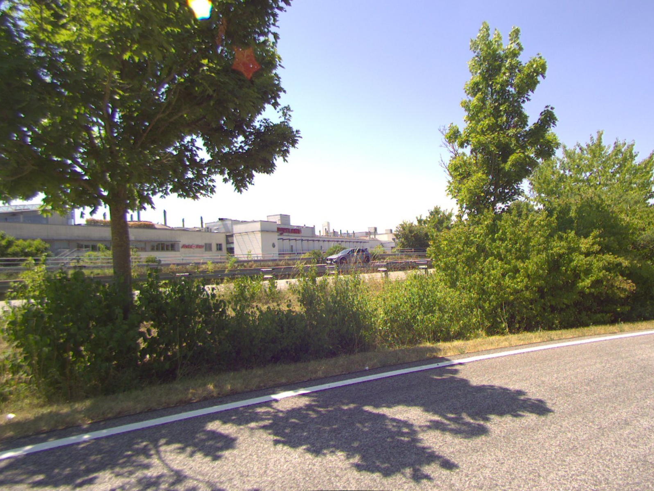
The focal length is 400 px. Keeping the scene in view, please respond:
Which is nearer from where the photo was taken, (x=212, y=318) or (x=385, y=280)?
(x=212, y=318)

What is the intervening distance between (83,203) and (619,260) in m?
12.0

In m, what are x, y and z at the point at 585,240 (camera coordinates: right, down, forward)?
(6.76, -0.12, 10.15)

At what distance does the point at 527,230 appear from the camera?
9.97 m

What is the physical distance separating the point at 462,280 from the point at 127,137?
7813 millimetres

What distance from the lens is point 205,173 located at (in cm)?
676

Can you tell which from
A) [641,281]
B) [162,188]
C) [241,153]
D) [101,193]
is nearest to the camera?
[101,193]

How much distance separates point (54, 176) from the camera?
15.8 ft

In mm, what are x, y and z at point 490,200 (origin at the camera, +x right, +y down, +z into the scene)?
(5028, -1321, 12079)

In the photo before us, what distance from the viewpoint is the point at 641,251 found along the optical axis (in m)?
12.5

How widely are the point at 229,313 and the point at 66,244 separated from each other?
79.2 meters

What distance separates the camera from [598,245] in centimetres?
1168

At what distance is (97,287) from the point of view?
5.96 meters

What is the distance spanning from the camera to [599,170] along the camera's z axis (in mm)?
16541

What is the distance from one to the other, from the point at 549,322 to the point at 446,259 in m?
2.93

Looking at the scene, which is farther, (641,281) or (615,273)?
(641,281)

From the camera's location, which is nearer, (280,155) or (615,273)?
(280,155)

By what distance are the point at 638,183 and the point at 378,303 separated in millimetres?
14202

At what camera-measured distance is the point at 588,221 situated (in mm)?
11820

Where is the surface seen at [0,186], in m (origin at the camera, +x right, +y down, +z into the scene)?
(-3.40, -0.59, 4.41)

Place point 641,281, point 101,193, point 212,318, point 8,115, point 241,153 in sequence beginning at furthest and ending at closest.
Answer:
point 641,281 → point 212,318 → point 241,153 → point 101,193 → point 8,115

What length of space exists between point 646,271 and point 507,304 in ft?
17.4

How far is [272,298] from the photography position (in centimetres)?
897
